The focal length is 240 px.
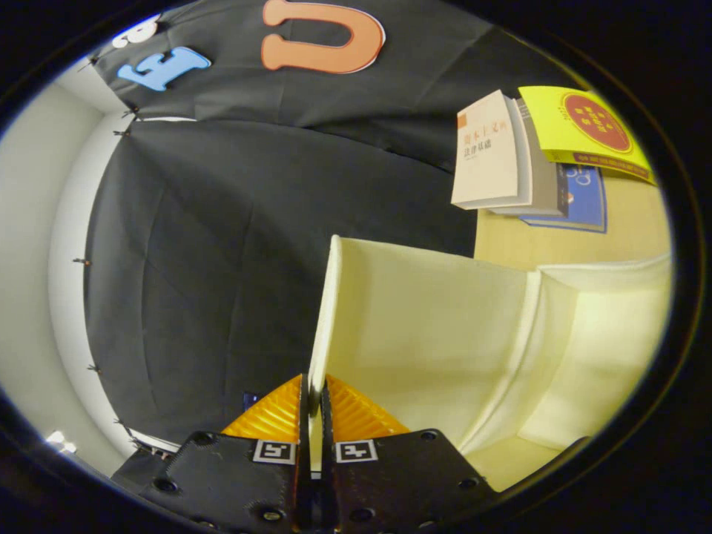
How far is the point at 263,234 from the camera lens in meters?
0.785

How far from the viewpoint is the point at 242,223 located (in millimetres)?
767

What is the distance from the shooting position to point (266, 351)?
790 mm

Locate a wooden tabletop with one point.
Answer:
(632, 222)

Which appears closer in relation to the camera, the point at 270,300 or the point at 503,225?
the point at 503,225

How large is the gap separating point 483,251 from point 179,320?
101.9cm

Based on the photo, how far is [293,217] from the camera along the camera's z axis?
77.6cm

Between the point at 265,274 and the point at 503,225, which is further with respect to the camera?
the point at 265,274

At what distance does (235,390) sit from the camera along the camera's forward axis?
754mm

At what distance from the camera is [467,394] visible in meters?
0.183

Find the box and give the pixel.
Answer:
(588,356)

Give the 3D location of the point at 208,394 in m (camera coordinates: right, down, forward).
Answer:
(-0.598, 0.626, 0.719)

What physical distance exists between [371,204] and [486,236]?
1.407 ft

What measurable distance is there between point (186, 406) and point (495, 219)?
1.376m

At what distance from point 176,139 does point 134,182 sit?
0.954 ft

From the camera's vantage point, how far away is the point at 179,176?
2.309 ft

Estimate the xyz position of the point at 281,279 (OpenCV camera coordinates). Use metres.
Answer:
(-0.257, 0.049, 0.801)

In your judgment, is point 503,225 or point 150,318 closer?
point 503,225

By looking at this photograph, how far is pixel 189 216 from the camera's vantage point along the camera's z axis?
728 millimetres
